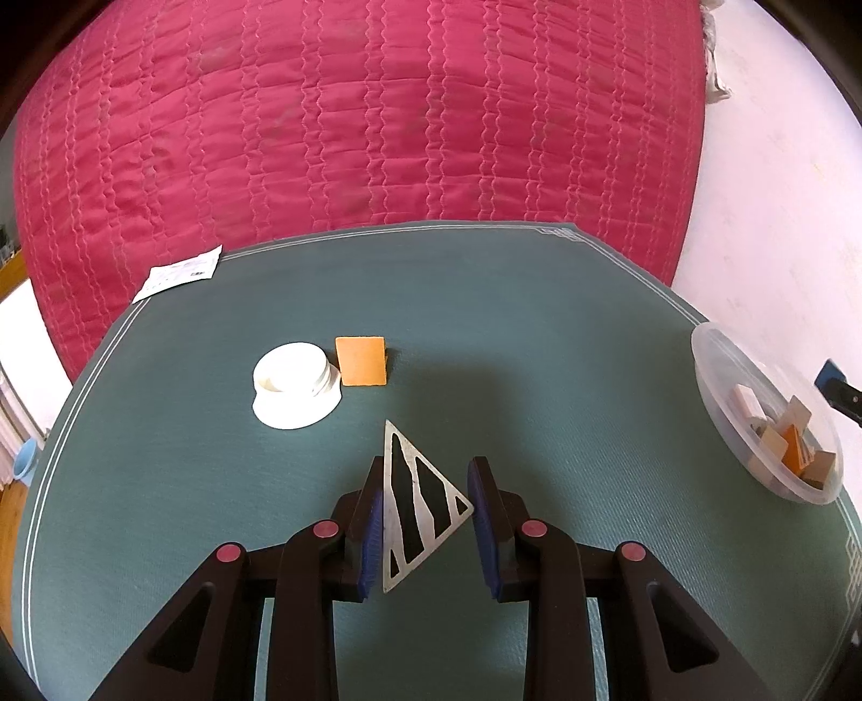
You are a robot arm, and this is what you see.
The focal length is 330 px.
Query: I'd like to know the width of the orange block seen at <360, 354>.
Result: 30 millimeters
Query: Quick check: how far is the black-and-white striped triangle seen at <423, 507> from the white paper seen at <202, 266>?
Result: 487 millimeters
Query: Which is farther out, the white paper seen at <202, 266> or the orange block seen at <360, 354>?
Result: the white paper
